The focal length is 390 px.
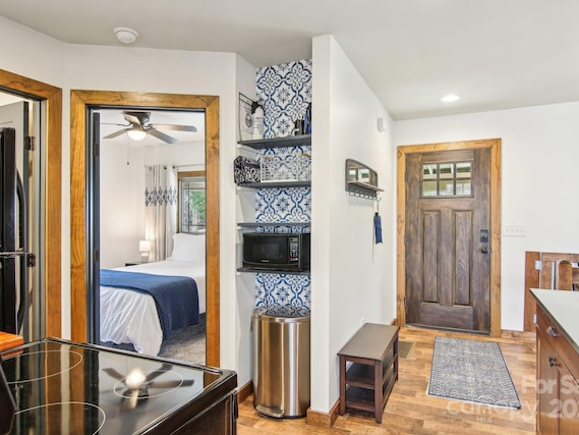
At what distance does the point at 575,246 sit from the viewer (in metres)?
3.76

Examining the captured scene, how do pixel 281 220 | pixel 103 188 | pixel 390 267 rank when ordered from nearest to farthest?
pixel 281 220
pixel 390 267
pixel 103 188

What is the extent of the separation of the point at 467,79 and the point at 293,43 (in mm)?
1596

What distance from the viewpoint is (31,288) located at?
2516 millimetres

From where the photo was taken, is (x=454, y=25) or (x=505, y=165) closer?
(x=454, y=25)

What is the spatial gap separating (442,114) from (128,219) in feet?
16.0

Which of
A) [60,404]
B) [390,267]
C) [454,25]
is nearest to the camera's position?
[60,404]

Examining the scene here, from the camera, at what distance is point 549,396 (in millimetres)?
1716

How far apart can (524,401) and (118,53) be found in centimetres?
364

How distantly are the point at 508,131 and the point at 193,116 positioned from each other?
3529 millimetres

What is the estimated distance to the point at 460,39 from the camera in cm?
247

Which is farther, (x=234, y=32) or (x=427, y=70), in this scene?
(x=427, y=70)

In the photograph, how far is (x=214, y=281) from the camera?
2712 mm

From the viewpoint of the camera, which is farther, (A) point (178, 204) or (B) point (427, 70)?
(A) point (178, 204)

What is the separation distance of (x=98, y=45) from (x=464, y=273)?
3982 millimetres

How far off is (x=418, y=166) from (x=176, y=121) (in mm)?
3027

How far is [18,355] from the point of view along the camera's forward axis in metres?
1.20

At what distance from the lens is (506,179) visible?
4.06 metres

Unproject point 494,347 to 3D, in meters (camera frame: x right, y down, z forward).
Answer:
(1.98, 1.26, 3.71)

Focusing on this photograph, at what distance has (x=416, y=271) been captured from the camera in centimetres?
448

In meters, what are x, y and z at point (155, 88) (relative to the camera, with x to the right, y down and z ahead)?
(-0.91, -0.88, 2.68)

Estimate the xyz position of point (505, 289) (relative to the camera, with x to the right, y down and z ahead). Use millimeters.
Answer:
(2294, 768, 4072)

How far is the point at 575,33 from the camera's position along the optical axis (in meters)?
2.34
